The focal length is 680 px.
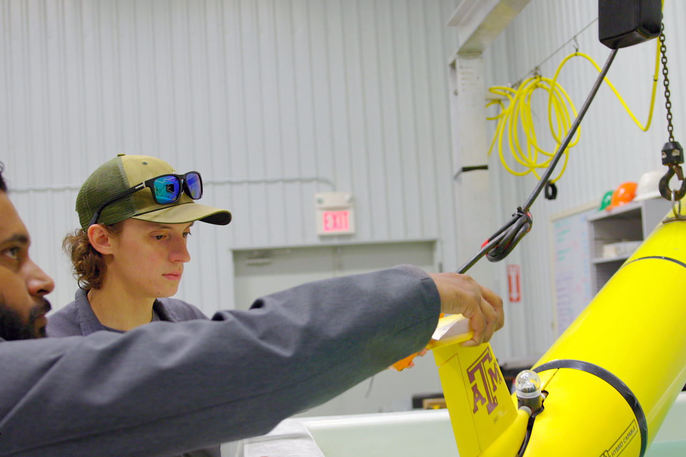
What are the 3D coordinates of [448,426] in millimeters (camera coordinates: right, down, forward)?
(311, 587, 2003)

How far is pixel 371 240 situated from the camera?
6.01 metres

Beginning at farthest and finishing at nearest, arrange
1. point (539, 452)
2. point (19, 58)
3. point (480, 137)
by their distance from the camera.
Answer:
point (19, 58) → point (480, 137) → point (539, 452)

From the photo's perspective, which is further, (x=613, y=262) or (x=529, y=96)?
(x=613, y=262)

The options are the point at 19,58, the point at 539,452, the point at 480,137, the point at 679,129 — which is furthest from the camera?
the point at 19,58

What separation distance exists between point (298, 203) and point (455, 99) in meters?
3.49

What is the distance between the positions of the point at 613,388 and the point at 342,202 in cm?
469

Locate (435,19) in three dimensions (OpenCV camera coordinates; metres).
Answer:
(0.82, -1.86, 6.34)

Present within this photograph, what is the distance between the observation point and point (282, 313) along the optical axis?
0.64 m

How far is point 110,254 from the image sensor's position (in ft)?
4.43

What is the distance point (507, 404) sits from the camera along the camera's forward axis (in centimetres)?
121

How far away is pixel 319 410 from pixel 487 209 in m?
3.65

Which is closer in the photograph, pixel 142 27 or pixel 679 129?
pixel 679 129

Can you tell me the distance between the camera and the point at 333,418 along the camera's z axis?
2.05 m

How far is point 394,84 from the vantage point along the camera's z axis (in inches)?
245

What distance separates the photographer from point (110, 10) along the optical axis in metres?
5.92

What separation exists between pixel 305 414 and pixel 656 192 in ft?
11.2

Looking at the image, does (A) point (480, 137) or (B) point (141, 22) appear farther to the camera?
(B) point (141, 22)

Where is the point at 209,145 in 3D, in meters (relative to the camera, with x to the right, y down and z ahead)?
(-1.14, -0.70, 5.88)

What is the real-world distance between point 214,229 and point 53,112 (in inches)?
65.5

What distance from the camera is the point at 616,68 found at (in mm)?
4540

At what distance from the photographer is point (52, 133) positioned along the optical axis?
18.8ft

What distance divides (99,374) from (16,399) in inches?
2.7
